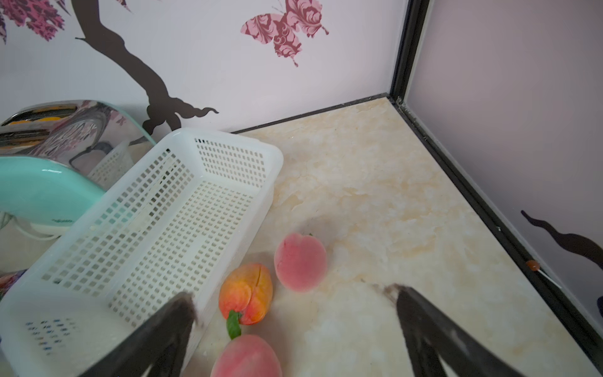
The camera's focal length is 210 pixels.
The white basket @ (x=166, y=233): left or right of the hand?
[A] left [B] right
[A]
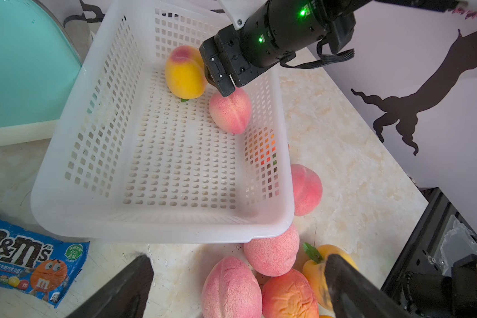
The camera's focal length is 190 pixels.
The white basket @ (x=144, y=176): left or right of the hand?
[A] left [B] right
[A]
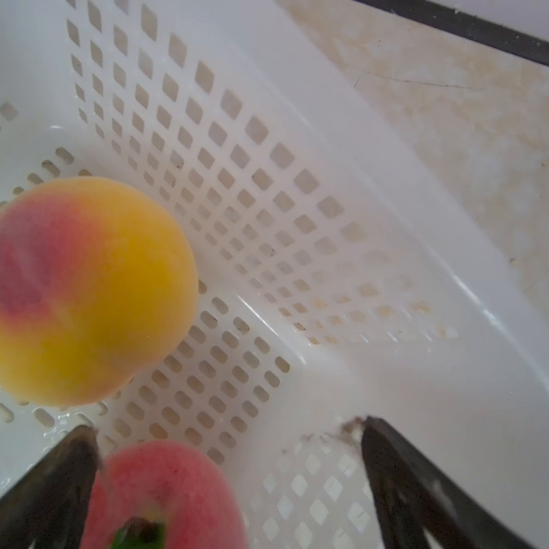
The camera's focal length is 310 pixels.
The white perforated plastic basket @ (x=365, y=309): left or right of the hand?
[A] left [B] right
[B]
